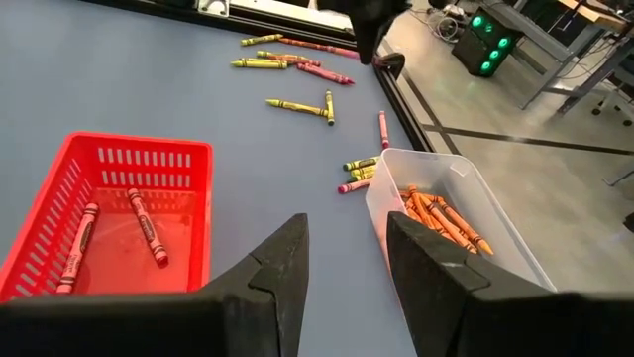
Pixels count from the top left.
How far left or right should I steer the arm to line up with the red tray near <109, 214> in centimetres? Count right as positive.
-19.2
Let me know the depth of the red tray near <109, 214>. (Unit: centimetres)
27.8
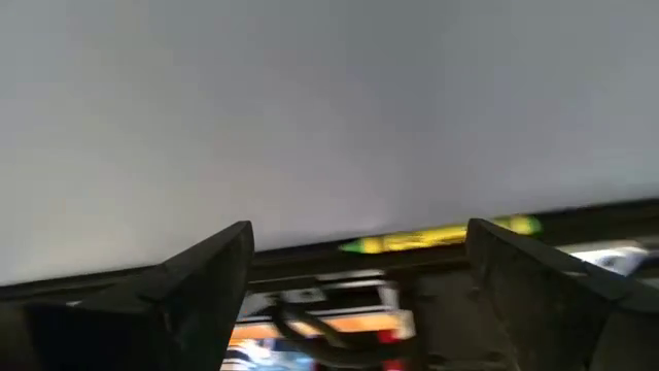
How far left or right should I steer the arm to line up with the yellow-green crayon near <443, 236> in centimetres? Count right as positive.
+4.5
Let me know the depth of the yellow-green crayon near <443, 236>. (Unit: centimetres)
16.5
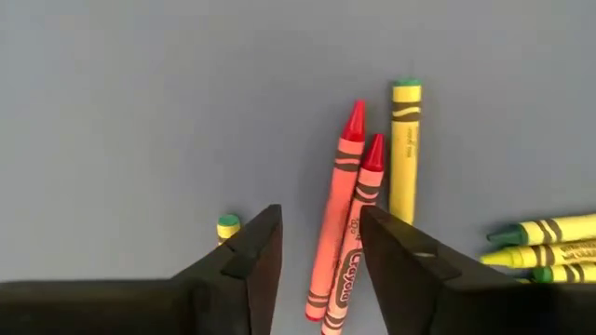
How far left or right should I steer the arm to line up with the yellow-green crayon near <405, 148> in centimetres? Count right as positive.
+2.7
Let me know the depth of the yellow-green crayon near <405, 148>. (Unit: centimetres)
10.4
